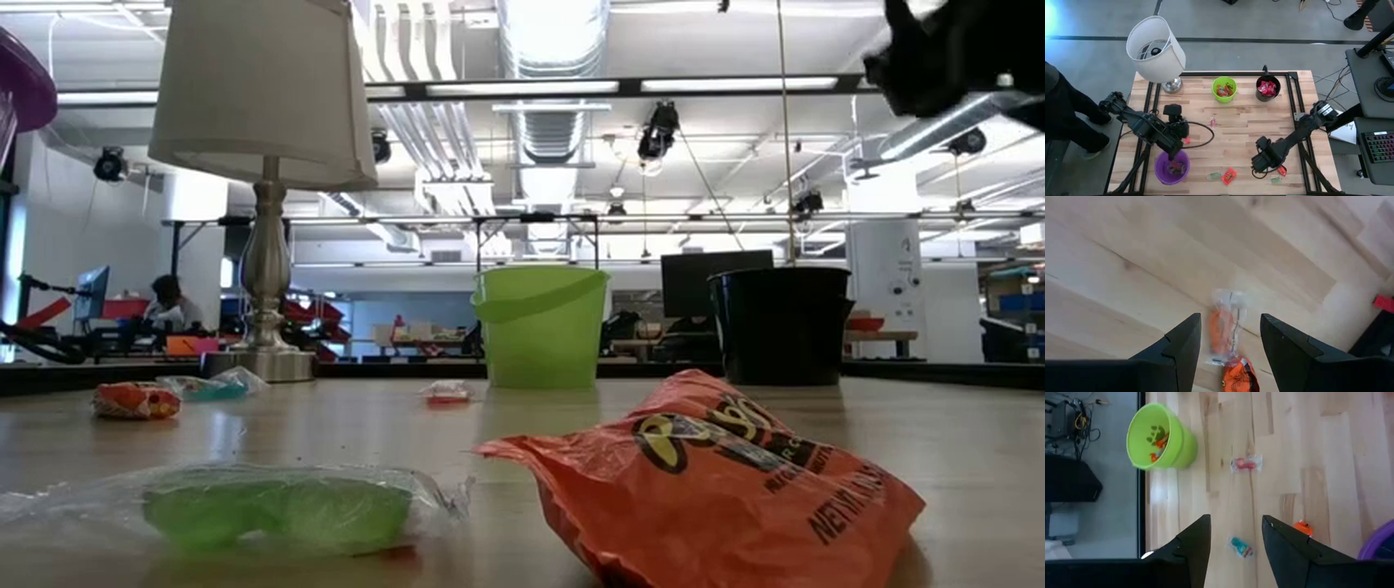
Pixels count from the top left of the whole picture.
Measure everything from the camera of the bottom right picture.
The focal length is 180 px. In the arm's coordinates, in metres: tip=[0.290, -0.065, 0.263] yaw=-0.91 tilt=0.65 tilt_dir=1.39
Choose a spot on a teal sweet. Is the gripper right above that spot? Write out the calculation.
Teal sweet: pixel (1242, 547)
Spot straight below the gripper: (1289, 516)
Error right in the image ≈ -0.102 m
Error up in the image ≈ -0.069 m
Image right, in the arm's axes = (cos(yaw), sin(yaw)) = (cos(-0.91), sin(-0.91)) = (0.614, -0.790)
Image up, in the arm's axes = (-sin(yaw), cos(yaw)) = (0.790, 0.614)
Move = error right * image right + error up * image up = -0.102 * (0.614, -0.790) + (-0.069) * (0.790, 0.614) = (-0.117, 0.038) m
Goal = tip + move = (0.290, -0.065) + (-0.117, 0.038) = (0.173, -0.027) m
Length of the move = sqrt((-0.117)^2 + 0.038^2) = 0.123 m
Lined up (within 0.02 m)? 0.123 >= 0.02, so no
